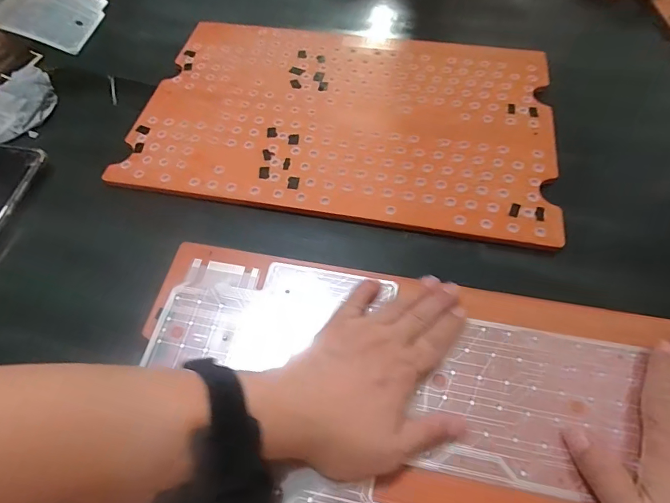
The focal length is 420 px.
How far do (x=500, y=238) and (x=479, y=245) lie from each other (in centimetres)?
1.8

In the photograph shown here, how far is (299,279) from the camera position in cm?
34.6

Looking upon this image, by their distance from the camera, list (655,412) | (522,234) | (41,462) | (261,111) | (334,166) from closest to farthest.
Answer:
(41,462), (655,412), (522,234), (334,166), (261,111)

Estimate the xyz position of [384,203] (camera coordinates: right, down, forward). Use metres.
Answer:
(0.045, -0.044, 0.388)

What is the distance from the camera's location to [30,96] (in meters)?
0.46

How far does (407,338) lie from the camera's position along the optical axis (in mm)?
297

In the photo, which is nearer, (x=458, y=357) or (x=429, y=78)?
(x=458, y=357)

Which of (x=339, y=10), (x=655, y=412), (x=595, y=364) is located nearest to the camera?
(x=655, y=412)

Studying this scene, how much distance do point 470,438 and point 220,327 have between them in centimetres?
19.6

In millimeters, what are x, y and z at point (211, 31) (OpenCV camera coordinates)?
(-157, -278, 533)

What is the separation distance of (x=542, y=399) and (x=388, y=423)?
0.12 meters

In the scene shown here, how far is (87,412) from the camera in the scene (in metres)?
0.20

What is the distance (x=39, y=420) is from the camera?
19.2 centimetres

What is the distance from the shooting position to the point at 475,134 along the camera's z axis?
17.08 inches

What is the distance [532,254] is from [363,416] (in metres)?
0.22

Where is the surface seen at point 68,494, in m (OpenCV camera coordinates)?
(-0.128, 0.117, 0.198)

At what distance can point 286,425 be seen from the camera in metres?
0.23

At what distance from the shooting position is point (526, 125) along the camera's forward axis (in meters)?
0.44

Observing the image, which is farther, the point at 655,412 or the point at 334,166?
the point at 334,166

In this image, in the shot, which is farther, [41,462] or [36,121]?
[36,121]

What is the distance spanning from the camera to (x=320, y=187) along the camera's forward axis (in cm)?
39.9

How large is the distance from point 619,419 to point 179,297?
332 mm

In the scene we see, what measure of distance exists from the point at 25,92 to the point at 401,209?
0.43 meters
